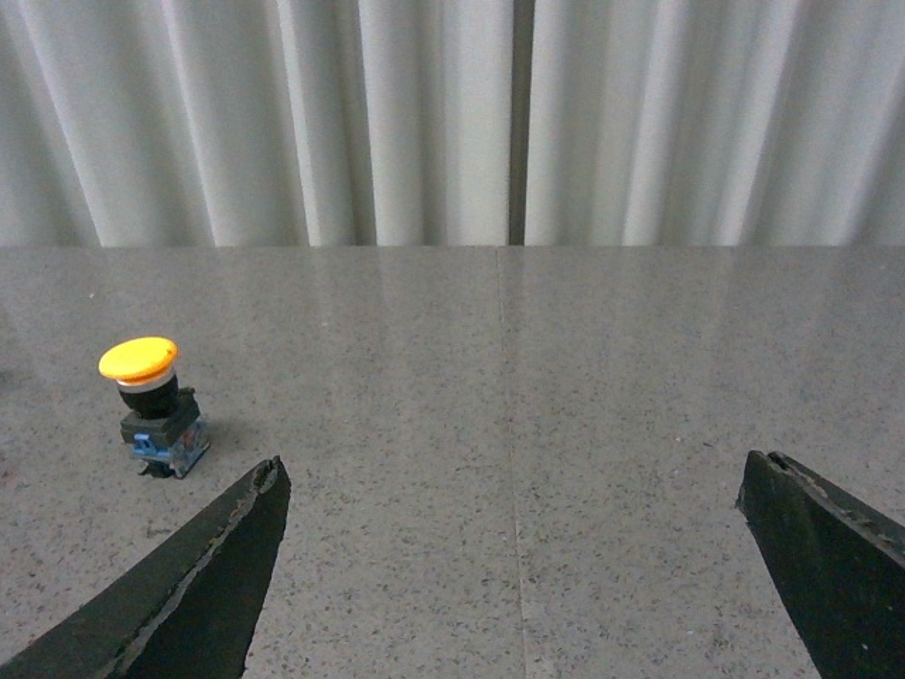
Input: Forward distance along the approach axis, fingertips to the yellow cap, in cm? Reply in plain English.
Output: About 17.4 cm.
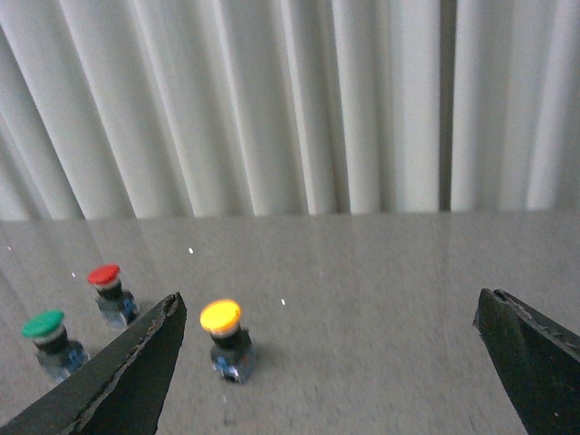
Input: Forward distance along the approach axis, fingertips to the yellow cap, in cm? Reply in plain English.
Output: About 16.7 cm.
